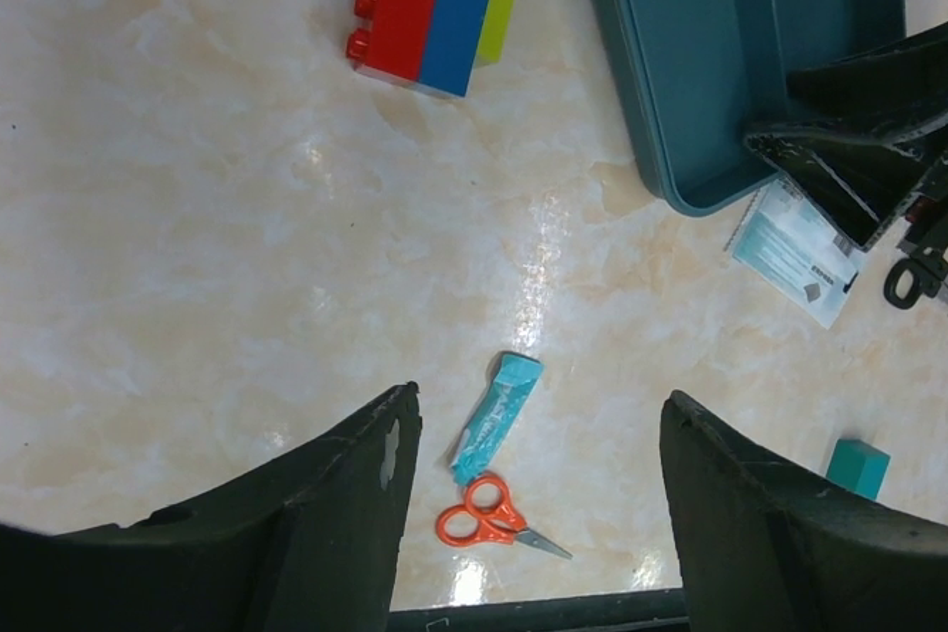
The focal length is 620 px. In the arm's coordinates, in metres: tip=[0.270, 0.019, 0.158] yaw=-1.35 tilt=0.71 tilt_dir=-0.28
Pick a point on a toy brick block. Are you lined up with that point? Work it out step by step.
Toy brick block: at (442, 57)
Where the gripper would land, going straight down: (413, 293)
Error right in the picture: about 0.008 m
Error up in the picture: about 0.095 m
Picture right, in the arm's axes = (cos(yaw), sin(yaw)) = (cos(-1.35), sin(-1.35)) = (0.219, -0.976)
Picture up, in the arm's axes = (-sin(yaw), cos(yaw)) = (0.976, 0.219)
Move = error right * picture right + error up * picture up = 0.008 * (0.219, -0.976) + 0.095 * (0.976, 0.219) = (0.094, 0.013) m
Target = tip + move = (0.270, 0.019) + (0.094, 0.013) = (0.364, 0.032) m
Distance to move = sqrt(0.094^2 + 0.013^2) = 0.095 m
Lined up (within 0.02 m)? 0.095 >= 0.02, so no
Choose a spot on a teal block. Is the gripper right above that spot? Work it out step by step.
Teal block: at (857, 469)
Where the gripper would land, going straight down: (413, 293)
Error right in the picture: about 0.291 m
Error up in the picture: about -0.141 m
Picture right, in the arm's axes = (cos(yaw), sin(yaw)) = (cos(-1.35), sin(-1.35)) = (0.219, -0.976)
Picture up, in the arm's axes = (-sin(yaw), cos(yaw)) = (0.976, 0.219)
Move = error right * picture right + error up * picture up = 0.291 * (0.219, -0.976) + (-0.141) * (0.976, 0.219) = (-0.074, -0.315) m
Target = tip + move = (0.270, 0.019) + (-0.074, -0.315) = (0.196, -0.296) m
Distance to move = sqrt((-0.074)^2 + (-0.315)^2) = 0.324 m
Lined up (within 0.02 m)? 0.324 >= 0.02, so no
